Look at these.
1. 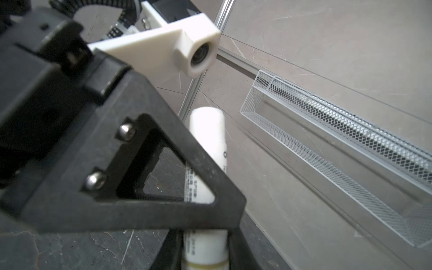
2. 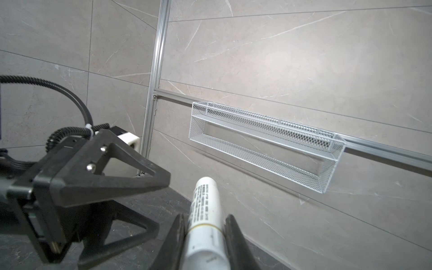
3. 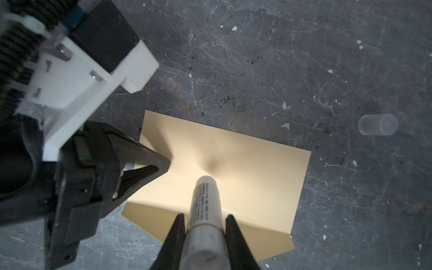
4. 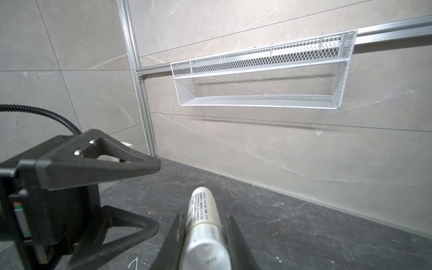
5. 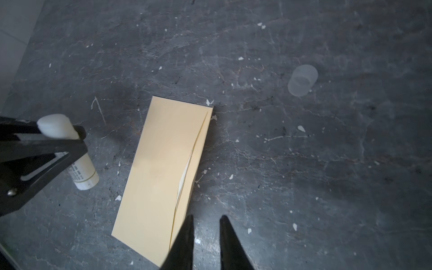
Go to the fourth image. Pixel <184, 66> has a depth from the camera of 0.495 metres.
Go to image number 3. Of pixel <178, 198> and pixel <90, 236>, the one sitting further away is pixel <178, 198>.
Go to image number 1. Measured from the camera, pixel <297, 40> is 0.481 metres away.
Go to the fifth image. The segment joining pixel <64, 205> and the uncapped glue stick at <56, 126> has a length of 0.225 metres.
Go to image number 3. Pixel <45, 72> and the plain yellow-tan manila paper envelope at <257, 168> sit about 0.207 metres from each other.
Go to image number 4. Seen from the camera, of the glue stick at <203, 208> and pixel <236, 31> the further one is pixel <236, 31>.
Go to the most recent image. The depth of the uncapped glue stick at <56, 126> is 0.149 metres.
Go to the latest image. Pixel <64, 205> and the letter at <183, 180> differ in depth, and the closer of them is the letter at <183, 180>.
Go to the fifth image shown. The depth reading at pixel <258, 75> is 0.209 metres.
